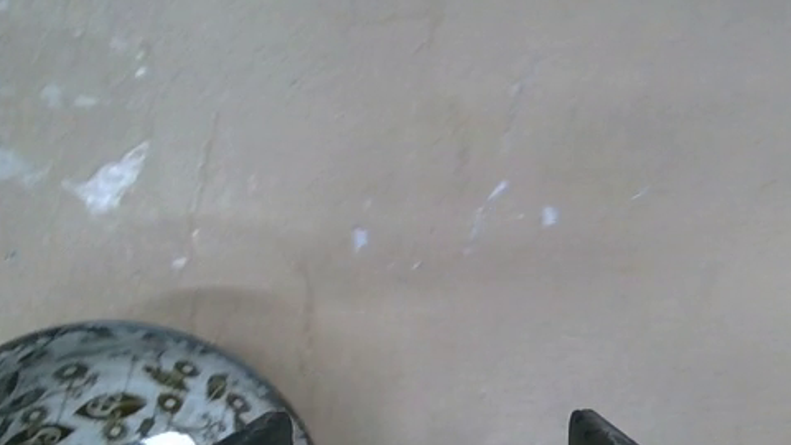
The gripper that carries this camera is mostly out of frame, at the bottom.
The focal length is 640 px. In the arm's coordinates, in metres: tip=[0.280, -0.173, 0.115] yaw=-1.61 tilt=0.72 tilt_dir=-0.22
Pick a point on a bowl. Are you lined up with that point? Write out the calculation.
Bowl: at (70, 412)
Going straight down, the gripper lands at: (401, 352)
Error right in the image ≈ -0.112 m
Error up in the image ≈ -0.014 m
Image right, in the arm's axes = (cos(yaw), sin(yaw)) = (cos(-1.61), sin(-1.61)) = (-0.039, -0.999)
Image up, in the arm's axes = (-sin(yaw), cos(yaw)) = (0.999, -0.039)
Move = error right × image right + error up × image up = -0.112 × (-0.039, -0.999) + (-0.014) × (0.999, -0.039) = (-0.010, 0.112) m
Target = tip + move = (0.280, -0.173) + (-0.010, 0.112) = (0.270, -0.061) m
Distance to move = √((-0.010)² + 0.112²) = 0.112 m
Lined up (within 0.02 m)? 0.112 ≥ 0.02, so no
